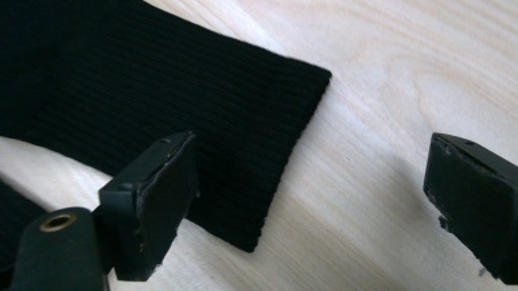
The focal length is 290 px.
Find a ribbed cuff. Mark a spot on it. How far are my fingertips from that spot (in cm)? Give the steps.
Where the fingertips would meet: pixel (307, 146), depth ≈ 11.2 cm
Ribbed cuff: pixel (167, 81), depth ≈ 11.2 cm
Ahead = object depth − fingertip depth = 11.2 − 11.2 = 0.0 cm
Right of the fingertips ≈ -5.4 cm
Down from the fingertips ≈ -2.5 cm
Straight-line distance = √(ahead² + right² + down²) = √(0.0² + (-5.4)² + (-2.5)²) = 6.0 cm
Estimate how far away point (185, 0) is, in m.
0.140
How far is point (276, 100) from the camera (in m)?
0.105
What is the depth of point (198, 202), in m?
0.096
